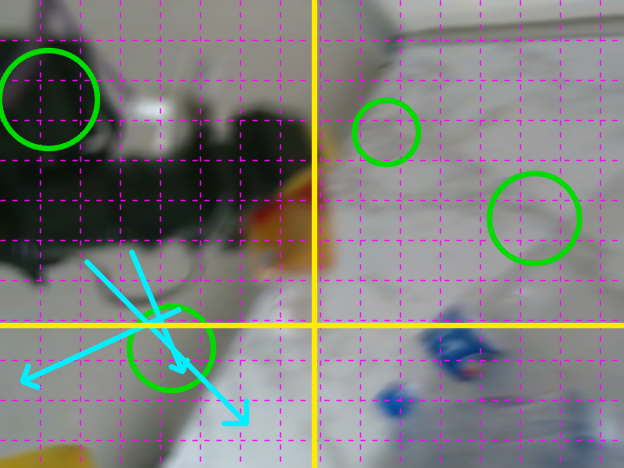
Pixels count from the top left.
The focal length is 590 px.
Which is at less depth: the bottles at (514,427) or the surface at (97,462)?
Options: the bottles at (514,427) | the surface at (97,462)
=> the bottles at (514,427)
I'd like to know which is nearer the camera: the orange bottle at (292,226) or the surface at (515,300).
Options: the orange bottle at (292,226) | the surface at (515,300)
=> the orange bottle at (292,226)
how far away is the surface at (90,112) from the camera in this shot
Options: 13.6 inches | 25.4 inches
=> 13.6 inches
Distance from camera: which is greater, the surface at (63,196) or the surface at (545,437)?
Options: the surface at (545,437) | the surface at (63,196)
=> the surface at (545,437)
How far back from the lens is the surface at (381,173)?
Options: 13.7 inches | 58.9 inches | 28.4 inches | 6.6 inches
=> 28.4 inches
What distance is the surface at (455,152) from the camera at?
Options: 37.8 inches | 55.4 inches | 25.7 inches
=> 25.7 inches
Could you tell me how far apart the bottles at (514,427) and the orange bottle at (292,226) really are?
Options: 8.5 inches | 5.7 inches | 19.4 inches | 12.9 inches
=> 8.5 inches
